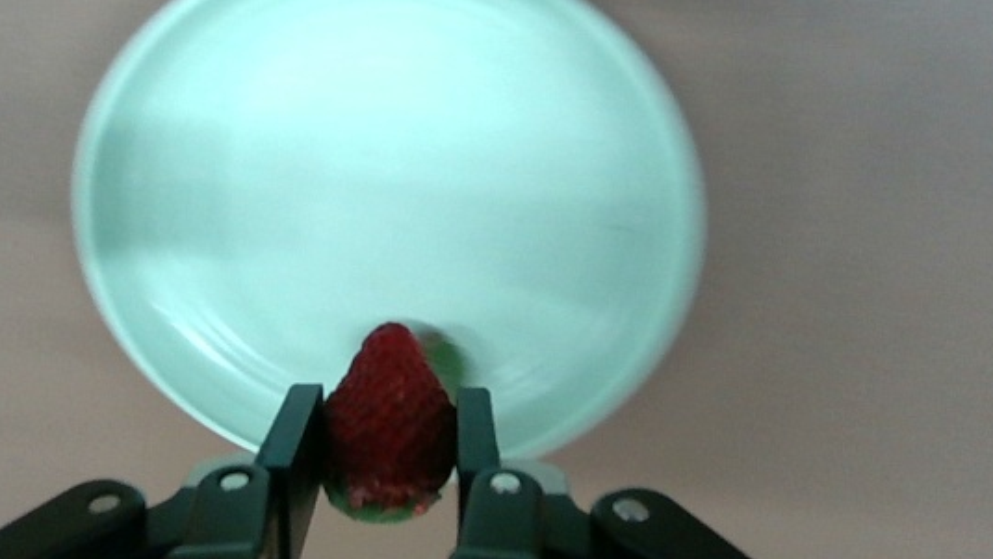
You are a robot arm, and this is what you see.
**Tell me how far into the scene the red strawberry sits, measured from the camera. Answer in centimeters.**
approximately 14.3 centimeters

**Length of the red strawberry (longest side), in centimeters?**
approximately 4.0 centimeters

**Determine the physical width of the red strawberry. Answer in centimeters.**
approximately 2.6 centimeters

